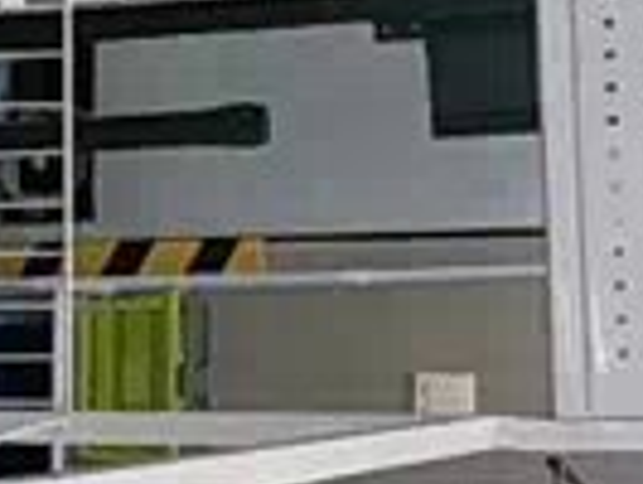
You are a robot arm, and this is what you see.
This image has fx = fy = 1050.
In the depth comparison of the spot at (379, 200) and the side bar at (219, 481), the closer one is the side bar at (219, 481).
